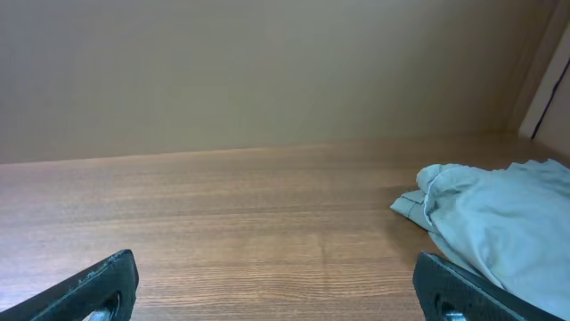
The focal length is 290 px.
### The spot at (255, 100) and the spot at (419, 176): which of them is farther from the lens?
The spot at (255, 100) is deeper.

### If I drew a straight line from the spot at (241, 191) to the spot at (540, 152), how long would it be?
My estimate is 565mm.

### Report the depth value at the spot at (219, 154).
It's roughly 611mm from the lens.

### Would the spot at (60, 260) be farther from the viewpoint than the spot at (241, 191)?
No.

